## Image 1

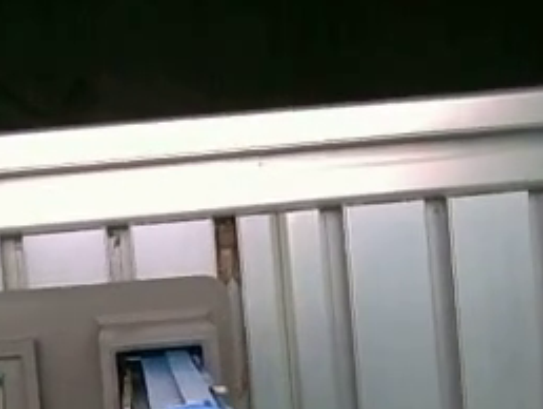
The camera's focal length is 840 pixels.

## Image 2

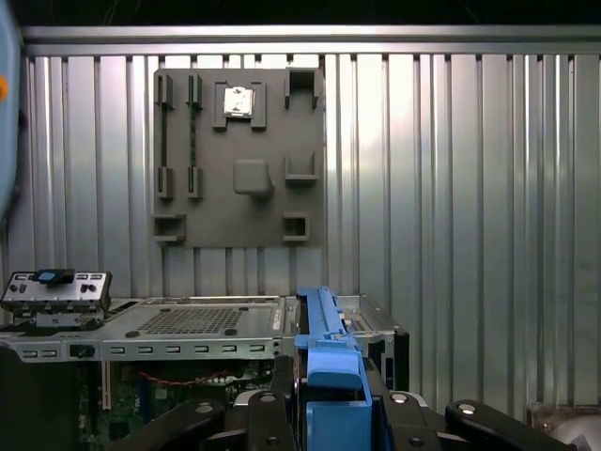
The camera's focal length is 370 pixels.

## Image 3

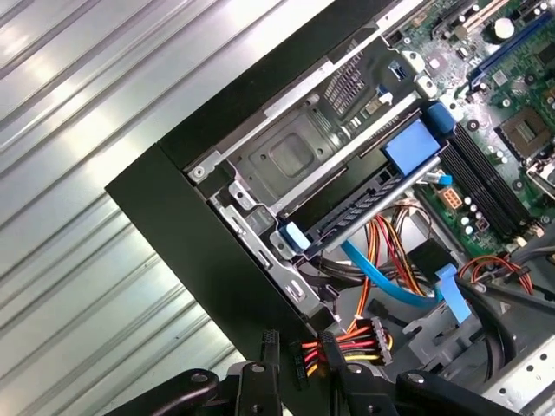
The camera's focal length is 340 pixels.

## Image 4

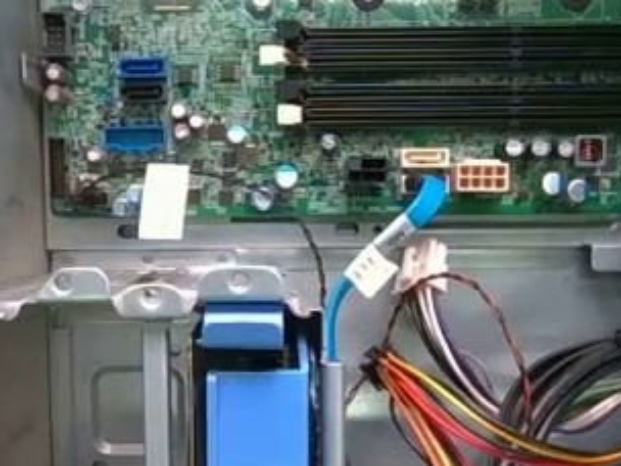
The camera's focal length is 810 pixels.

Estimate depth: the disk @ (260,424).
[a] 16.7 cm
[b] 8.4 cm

[a]

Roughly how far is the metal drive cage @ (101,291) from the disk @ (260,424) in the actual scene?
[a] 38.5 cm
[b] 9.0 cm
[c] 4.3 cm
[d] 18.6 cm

[c]

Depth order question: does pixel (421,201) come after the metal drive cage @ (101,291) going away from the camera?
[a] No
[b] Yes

[b]

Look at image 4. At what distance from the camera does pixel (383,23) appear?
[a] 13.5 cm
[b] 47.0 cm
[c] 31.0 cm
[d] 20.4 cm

[c]

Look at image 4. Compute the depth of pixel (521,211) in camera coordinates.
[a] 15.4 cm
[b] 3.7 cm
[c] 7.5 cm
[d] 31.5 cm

[d]

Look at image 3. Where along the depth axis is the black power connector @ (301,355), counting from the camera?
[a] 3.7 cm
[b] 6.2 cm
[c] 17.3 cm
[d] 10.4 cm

[c]

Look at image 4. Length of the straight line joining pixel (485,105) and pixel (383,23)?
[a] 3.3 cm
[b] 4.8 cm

[b]

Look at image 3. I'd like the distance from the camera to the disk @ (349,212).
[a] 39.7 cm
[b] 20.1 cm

[b]

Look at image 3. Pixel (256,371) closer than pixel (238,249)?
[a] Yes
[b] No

[a]

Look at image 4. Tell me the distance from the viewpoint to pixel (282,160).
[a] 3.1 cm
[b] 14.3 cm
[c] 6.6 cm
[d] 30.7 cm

[d]

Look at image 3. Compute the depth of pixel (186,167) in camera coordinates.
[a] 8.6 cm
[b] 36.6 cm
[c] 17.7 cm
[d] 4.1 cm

[c]

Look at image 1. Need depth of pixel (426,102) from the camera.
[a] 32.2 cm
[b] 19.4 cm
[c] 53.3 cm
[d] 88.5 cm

[a]

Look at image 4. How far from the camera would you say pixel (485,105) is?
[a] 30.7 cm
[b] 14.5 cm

[a]

